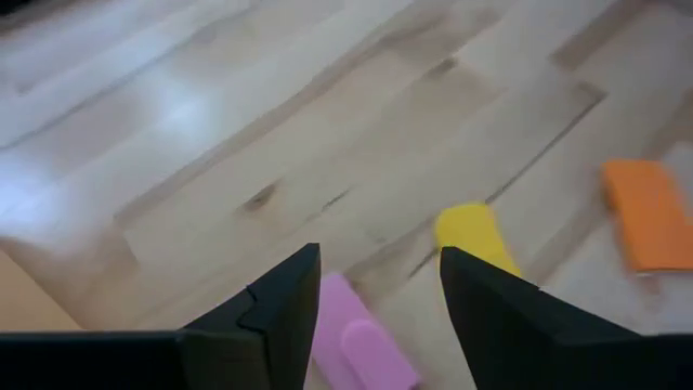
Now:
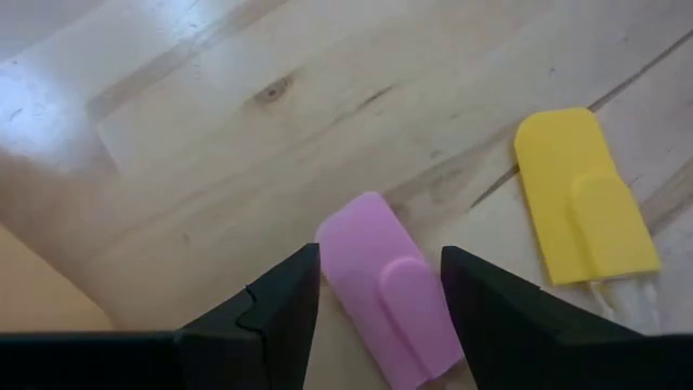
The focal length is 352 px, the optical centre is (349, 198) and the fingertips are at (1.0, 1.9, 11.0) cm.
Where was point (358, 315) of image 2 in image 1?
[324, 364]
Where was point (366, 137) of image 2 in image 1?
[328, 231]
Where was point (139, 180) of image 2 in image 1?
[155, 272]
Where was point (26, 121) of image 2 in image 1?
[64, 230]
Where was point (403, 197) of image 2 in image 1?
[357, 275]
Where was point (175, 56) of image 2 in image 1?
[186, 173]
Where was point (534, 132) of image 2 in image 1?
[449, 220]
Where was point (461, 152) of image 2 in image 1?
[398, 238]
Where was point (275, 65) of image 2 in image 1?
[263, 176]
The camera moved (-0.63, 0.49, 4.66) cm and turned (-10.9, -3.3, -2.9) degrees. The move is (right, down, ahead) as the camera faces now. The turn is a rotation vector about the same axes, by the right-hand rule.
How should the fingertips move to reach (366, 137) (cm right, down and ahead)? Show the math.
Same point in image 1: (328, 231)
Lens distortion: small
Corrected for the turn = (328, 231) rotated by (10.9, 3.3, 2.9) degrees = (348, 163)
Parallax in y = 163 - 137 = 26 px
Pixels from centre = 163 - 198 = -35 px
Depth = (focal length * move down - pixels from centre * move ahead) / parallax = (352 * 0.49 - (-35) * 4.66) / 26 = (172.48 - (-163.1)) / 26 = 335.58 / 26 = 12.9 cm
Right of the camera = (x - centre x) * depth / focal length = (366 - 349) * 12.9 / 352 = 0.6 cm
Down from the camera = (y - centre y) * depth / focal length = (137 - 198) * 12.9 / 352 = -2.2 cm
Offset = (right, down, depth) - fingertips = (0.6, -2.2, 12.9) - (1.0, 1.9, 11.0) = (-0.4, -4.1, 1.9) cm
Between the fingers? no
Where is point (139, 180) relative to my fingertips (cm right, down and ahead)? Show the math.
Same point in image 1: (155, 272)
Lens distortion: small
Corrected for the turn = (155, 272) rotated by (10.9, 3.3, 2.9) degrees = (182, 194)
Parallax in x = 182 - 139 = 43 px
Pixels from centre = 182 - 349 = -167 px
Depth = (focal length * move right - pixels from centre * move ahead) / parallax = (352 * (-0.63) - (-167) * 4.66) / 43 = (-221.76 - (-778.22)) / 43 = 556.46 / 43 = 12.9 cm
Right of the camera = (x - centre x) * depth / focal length = (139 - 349) * 12.9 / 352 = -7.7 cm
Down from the camera = (y - centre y) * depth / focal length = (180 - 198) * 12.9 / 352 = -0.7 cm
Offset = (right, down, depth) - fingertips = (-7.7, -0.7, 12.9) - (1.0, 1.9, 11.0) = (-8.7, -2.6, 1.9) cm
Between the fingers? no
